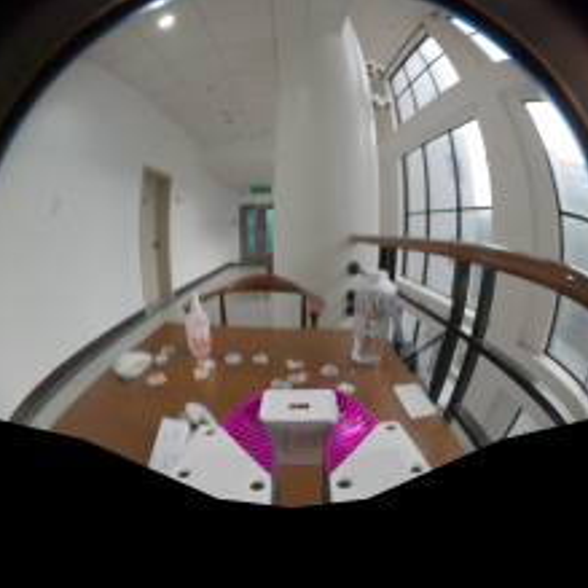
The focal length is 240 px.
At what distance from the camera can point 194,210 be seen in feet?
14.703

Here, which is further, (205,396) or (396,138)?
(396,138)

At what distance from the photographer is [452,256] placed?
496 millimetres

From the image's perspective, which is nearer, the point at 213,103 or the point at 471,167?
the point at 213,103

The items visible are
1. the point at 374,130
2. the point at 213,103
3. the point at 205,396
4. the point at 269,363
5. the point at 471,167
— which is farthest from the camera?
the point at 471,167

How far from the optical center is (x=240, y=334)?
0.657 m

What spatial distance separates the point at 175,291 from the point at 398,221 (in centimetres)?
598.7

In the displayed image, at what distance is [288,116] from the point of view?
1443 millimetres

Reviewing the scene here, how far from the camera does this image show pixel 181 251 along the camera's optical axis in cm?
405.6

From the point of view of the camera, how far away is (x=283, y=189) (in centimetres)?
159.6

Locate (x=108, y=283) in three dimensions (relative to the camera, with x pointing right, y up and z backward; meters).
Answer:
(-2.123, 0.125, -2.057)

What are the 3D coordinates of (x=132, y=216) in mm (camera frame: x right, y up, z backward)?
(-2120, 1028, -2423)

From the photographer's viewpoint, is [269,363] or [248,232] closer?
[269,363]

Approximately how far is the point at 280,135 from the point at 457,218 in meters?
4.227

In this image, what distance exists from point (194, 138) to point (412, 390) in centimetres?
535.1

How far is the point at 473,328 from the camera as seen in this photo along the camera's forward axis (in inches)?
16.37

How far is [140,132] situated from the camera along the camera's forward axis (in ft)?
6.765

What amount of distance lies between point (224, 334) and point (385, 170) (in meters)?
7.020

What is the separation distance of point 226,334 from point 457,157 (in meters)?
5.428

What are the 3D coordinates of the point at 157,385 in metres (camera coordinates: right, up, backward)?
(-0.277, -0.184, -0.389)

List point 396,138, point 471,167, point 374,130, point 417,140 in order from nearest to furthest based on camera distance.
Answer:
point 374,130 < point 471,167 < point 417,140 < point 396,138

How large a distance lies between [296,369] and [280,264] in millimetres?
1274

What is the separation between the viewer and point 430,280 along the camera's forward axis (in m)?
5.019
